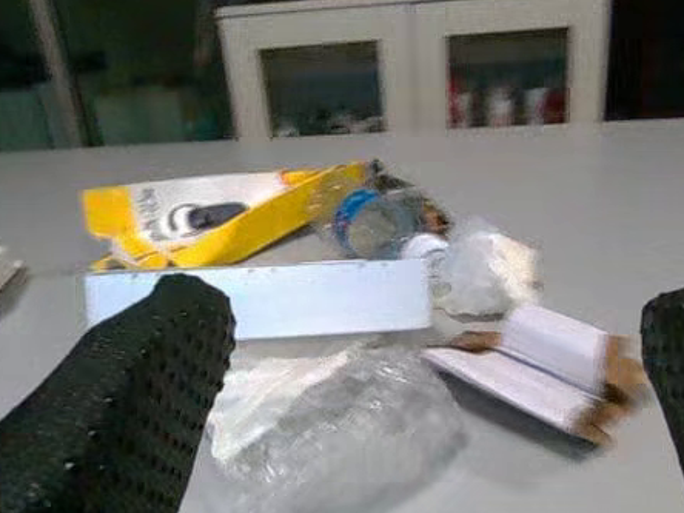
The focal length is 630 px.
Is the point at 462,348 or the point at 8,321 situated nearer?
the point at 462,348

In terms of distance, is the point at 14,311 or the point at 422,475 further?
the point at 14,311

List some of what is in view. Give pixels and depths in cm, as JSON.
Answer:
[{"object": "folded white card", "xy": [543, 370], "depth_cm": 24.7}]

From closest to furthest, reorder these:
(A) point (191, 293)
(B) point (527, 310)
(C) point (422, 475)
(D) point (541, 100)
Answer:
(A) point (191, 293) → (C) point (422, 475) → (B) point (527, 310) → (D) point (541, 100)

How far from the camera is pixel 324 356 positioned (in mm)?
255

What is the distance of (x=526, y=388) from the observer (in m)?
0.237

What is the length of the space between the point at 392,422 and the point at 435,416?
0.060 feet

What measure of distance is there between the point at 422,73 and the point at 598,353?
1.026m

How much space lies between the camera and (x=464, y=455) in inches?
9.52

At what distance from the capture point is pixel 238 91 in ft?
4.106

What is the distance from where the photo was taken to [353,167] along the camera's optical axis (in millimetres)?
512

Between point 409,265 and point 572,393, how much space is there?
82mm

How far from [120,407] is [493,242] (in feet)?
0.963

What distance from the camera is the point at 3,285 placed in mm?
450

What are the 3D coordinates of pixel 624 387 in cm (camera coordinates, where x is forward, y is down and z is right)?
(24.3, 5.3, 11.4)

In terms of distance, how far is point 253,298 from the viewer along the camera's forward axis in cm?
25.3

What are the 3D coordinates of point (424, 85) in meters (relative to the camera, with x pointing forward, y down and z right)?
(1.195, -0.331, 0.159)

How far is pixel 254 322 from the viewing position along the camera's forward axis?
251mm
